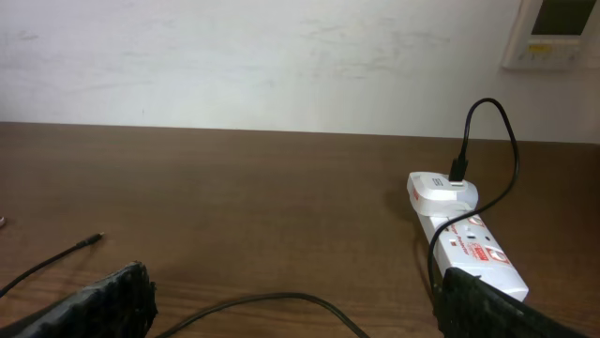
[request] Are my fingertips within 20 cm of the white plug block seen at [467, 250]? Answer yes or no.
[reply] No
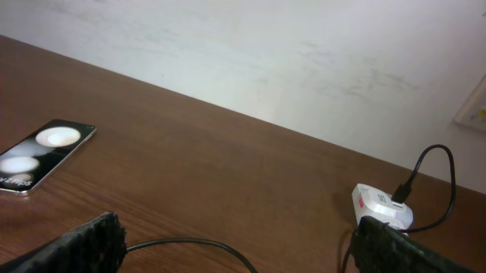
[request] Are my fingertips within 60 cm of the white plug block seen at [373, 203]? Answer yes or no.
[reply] Yes
